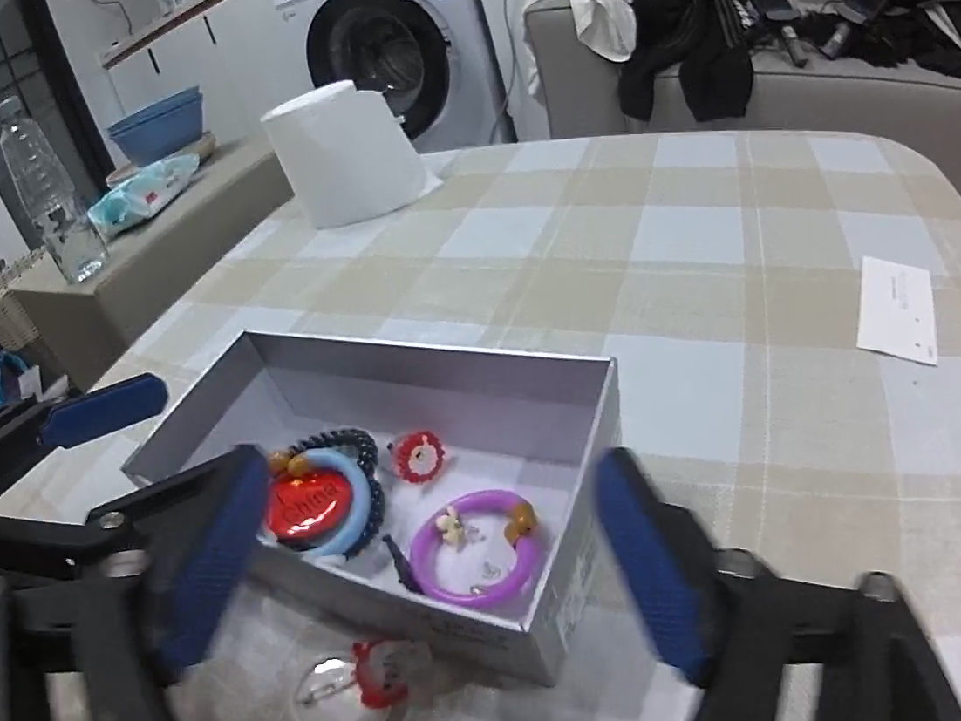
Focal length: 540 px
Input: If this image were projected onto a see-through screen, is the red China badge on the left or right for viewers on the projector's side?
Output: Left
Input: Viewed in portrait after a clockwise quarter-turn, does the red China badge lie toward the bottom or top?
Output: Top
